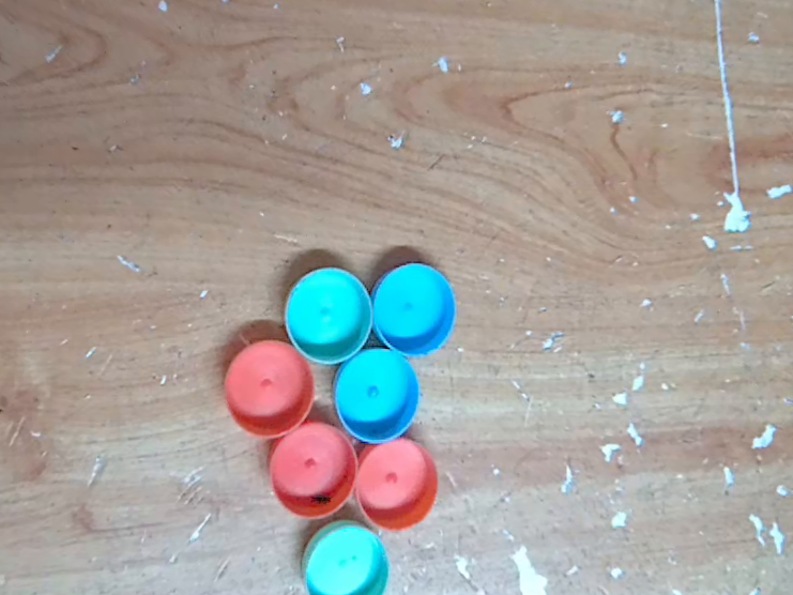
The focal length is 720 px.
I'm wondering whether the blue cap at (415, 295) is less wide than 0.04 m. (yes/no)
yes
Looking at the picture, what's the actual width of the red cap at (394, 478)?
0.026 m
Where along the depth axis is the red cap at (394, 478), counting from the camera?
0.224 m
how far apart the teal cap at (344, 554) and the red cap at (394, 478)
0.026 m
